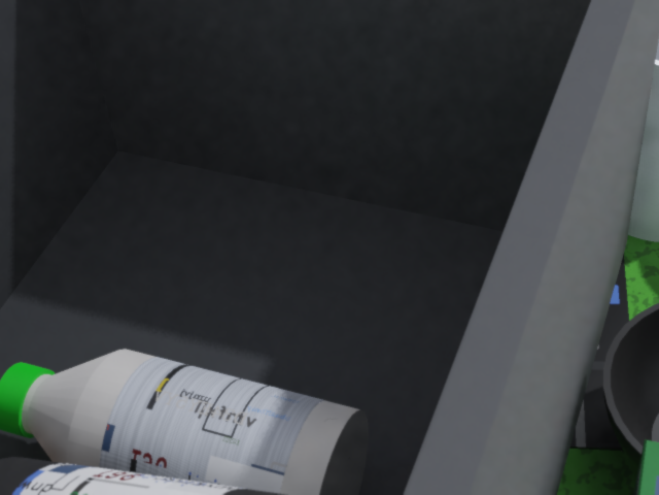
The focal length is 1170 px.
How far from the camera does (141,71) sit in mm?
619

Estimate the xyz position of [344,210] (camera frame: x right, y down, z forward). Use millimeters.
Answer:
(8, -19, 624)

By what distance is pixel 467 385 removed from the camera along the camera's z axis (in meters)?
0.267

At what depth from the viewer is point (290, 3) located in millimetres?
551

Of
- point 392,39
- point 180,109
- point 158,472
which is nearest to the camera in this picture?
point 158,472

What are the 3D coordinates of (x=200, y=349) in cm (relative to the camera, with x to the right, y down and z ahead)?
(-6.2, 4.9, 56.4)

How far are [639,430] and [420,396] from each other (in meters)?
0.098

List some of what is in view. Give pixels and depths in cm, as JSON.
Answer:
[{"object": "bottle", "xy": [185, 425], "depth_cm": 45.6}]

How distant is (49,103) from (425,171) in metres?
0.192

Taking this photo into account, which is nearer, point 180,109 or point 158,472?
point 158,472

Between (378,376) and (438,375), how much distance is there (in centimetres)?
2.8

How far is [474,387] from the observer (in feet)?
0.873

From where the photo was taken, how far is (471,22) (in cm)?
52.1

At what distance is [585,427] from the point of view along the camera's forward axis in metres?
0.520

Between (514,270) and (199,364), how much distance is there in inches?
11.50

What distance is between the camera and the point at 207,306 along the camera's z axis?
1.912 ft

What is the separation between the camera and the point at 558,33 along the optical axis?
50.9cm

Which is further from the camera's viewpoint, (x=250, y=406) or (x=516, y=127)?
(x=516, y=127)
